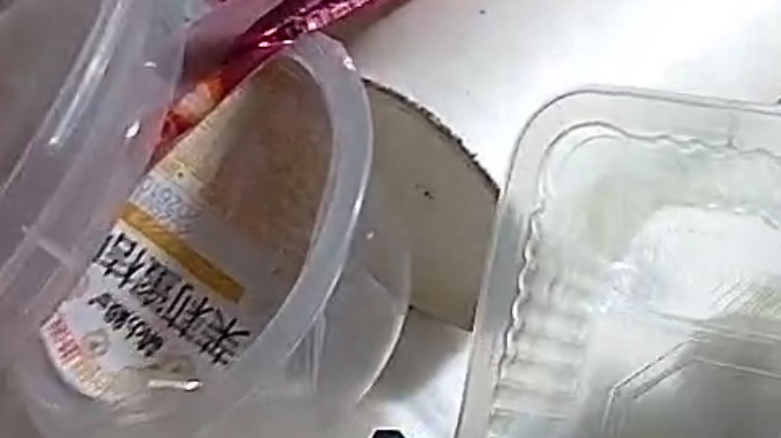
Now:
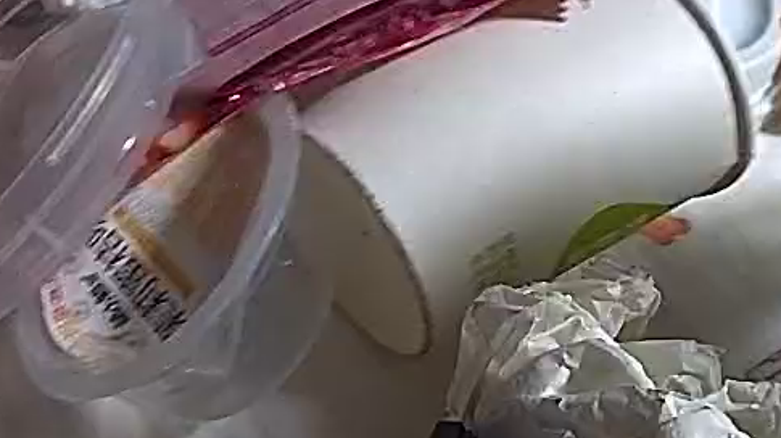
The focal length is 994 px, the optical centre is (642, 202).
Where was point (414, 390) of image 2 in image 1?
hidden
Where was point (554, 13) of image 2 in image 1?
out of view
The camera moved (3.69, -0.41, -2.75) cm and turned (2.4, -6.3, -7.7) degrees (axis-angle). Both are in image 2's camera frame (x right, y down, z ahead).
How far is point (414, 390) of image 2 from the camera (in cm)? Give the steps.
Match in image 1: hidden, so can't triangulate
Estimated depth: about 20.0 cm
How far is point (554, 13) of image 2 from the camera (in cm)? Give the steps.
Match in image 1: out of view, so can't triangulate
Estimated depth: about 19.4 cm
